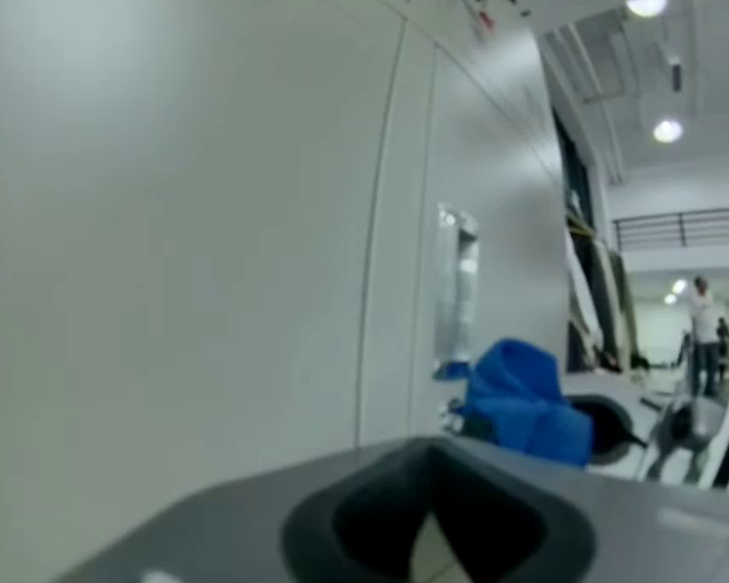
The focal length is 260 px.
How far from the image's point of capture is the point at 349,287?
114mm

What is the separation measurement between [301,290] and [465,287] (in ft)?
0.34

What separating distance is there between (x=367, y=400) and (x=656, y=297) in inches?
243.02

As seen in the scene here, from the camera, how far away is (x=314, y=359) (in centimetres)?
10.4

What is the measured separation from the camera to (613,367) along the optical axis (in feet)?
2.05

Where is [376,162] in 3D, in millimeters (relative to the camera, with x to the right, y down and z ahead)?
(4, -65, 125)

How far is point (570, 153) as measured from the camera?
3.04m

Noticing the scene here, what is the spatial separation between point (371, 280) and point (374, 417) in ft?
0.21

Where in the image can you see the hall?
[704, 324]

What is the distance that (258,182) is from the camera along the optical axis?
3.77 inches

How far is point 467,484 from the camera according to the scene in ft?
0.22

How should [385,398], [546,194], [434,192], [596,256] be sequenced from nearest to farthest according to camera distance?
[385,398] → [434,192] → [546,194] → [596,256]

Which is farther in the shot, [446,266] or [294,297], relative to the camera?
[446,266]

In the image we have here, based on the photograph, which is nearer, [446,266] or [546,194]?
[446,266]

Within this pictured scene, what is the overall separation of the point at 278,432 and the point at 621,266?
5.480 ft

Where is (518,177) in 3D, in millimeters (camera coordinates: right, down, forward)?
(148, -118, 217)

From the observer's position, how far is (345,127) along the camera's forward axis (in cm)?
11.7

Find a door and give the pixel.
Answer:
(184, 216)

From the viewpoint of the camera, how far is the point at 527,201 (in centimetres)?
22.5

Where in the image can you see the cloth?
(522, 403)
